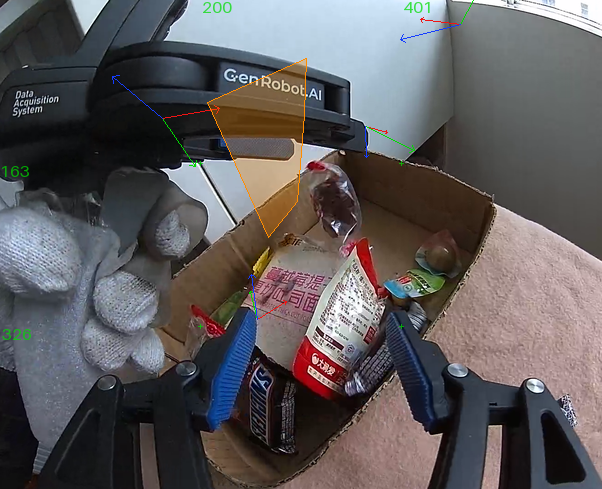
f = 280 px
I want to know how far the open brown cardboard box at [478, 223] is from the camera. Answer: roughly 0.19 meters
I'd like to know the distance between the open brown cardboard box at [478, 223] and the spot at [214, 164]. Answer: roughly 0.26 meters
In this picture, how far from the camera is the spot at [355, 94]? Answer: roughly 0.37 meters
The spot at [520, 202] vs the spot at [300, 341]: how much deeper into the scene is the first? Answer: roughly 0.42 meters
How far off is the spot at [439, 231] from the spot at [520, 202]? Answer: roughly 0.60 meters
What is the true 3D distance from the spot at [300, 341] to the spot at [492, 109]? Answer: roughly 0.68 meters
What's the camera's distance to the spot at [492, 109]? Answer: roughly 0.50 meters
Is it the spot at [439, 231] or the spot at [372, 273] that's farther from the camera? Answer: the spot at [439, 231]
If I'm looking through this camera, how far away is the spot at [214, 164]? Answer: roughly 0.28 meters
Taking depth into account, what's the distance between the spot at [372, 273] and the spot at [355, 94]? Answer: roughly 0.30 meters
